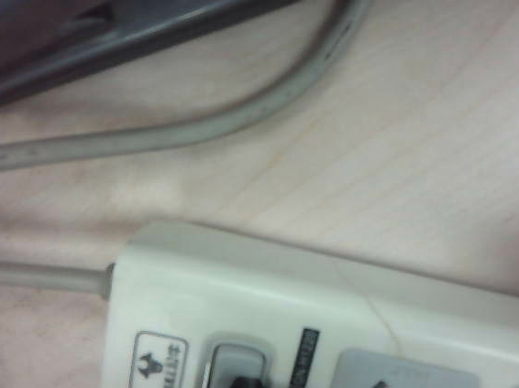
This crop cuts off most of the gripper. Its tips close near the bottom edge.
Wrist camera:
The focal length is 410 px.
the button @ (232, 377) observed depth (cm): 9.4
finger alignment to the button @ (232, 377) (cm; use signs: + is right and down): -0.3, -0.3
